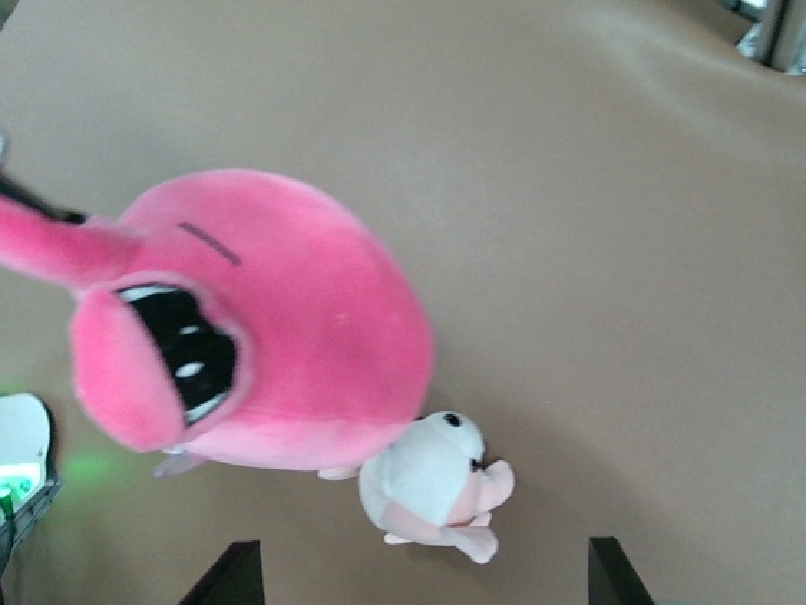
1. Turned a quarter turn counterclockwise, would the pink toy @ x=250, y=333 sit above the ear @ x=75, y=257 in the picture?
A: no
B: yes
B
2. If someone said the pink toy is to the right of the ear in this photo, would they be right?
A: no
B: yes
B
